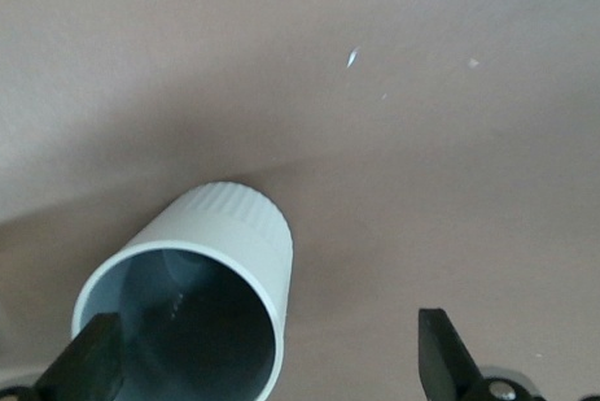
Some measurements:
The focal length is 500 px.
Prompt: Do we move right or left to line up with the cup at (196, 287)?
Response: Going by the photo, left.

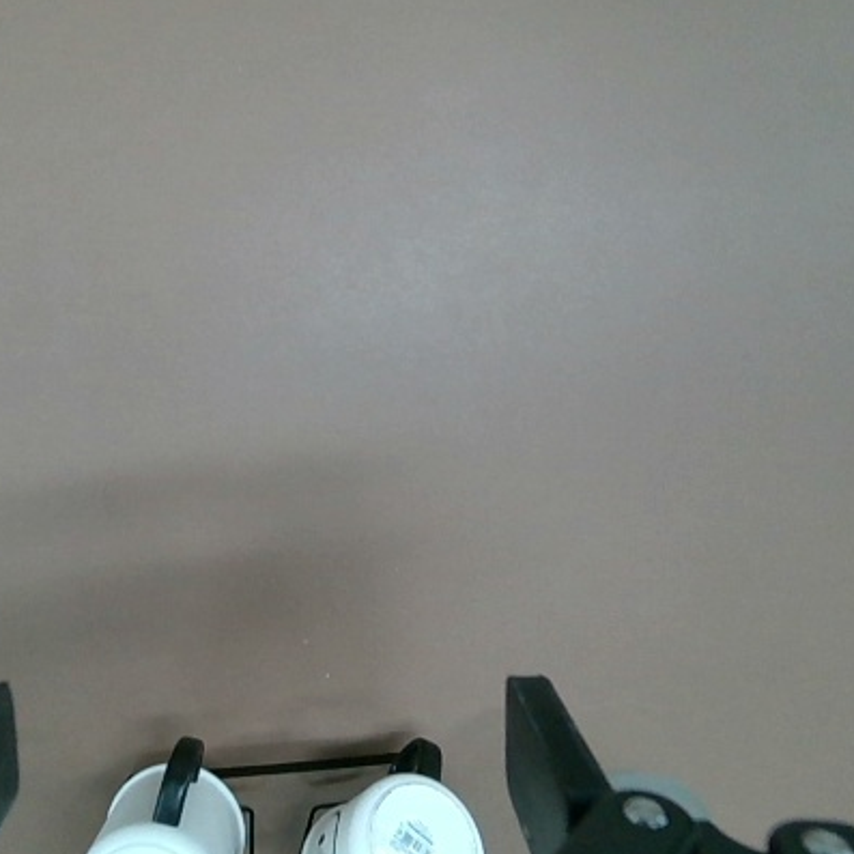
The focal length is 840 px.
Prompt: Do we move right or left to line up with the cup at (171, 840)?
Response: Going by the photo, left.

